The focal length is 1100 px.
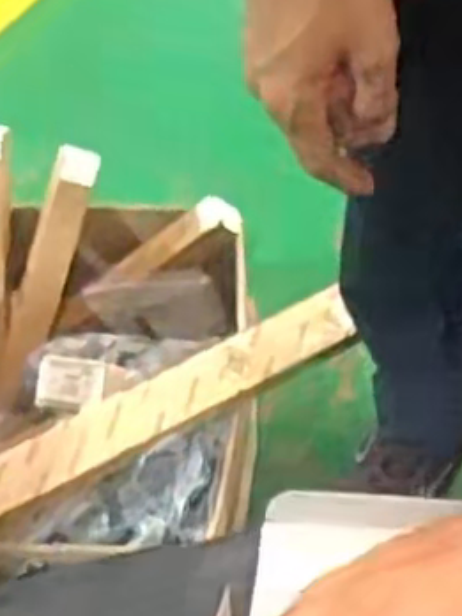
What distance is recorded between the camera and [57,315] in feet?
4.11

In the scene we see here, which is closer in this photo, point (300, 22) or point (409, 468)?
point (300, 22)

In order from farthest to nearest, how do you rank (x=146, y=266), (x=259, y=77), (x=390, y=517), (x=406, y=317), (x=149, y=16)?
(x=149, y=16)
(x=146, y=266)
(x=406, y=317)
(x=259, y=77)
(x=390, y=517)

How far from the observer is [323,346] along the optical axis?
1103 mm

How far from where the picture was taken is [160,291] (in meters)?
1.25

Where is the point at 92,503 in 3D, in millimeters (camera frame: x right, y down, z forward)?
(-138, 195, 1093)

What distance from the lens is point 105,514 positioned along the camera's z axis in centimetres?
110.2

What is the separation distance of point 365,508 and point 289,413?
2.750 feet

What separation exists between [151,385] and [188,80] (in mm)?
909

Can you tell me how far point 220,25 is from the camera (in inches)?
72.40

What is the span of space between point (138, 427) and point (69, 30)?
35.78 inches

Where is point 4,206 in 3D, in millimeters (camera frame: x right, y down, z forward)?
(-256, -115, 1250)

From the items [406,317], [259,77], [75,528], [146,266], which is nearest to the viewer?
[259,77]

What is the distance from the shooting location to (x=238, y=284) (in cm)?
126.2

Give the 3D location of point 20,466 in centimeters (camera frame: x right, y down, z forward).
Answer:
(-20.1, 15.1, 104.8)

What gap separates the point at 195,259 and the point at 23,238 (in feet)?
0.69

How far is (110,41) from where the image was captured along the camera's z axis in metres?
1.76

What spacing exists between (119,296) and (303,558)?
0.79 meters

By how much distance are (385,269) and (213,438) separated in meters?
0.28

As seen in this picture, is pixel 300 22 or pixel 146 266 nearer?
pixel 300 22

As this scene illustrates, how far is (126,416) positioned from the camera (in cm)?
104.9

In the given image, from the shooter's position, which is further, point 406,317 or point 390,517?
point 406,317

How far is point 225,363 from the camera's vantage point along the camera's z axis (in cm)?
108.6
